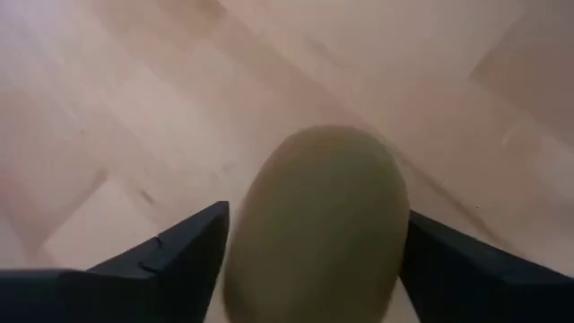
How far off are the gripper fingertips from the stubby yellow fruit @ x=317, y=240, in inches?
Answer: Approx. 0.6 inches.
